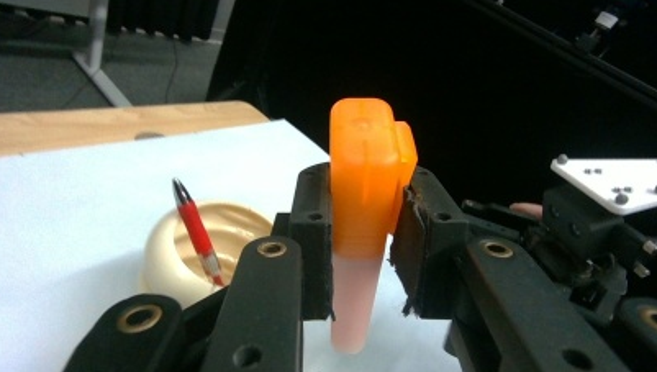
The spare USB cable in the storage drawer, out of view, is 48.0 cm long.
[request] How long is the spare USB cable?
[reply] 48.0 cm
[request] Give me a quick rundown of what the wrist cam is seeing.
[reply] A black two-jaw gripper is holding an upright object with an orange top and a pale pink lower part. Behind it, a round cream container with a pen in it sits on a white surface. The background shows a wooden edge, a grey floor and a large dark area on the right.
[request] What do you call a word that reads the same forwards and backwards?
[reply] It's called a palindrome.
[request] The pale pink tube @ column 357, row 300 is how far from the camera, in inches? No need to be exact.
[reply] around 5 inches
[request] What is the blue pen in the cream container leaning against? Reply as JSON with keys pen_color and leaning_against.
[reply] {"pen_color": "red, not blue", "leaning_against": "the container's rim"}
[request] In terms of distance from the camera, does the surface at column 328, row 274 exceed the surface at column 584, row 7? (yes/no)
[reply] no
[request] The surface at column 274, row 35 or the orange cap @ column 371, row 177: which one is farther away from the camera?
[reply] the surface at column 274, row 35
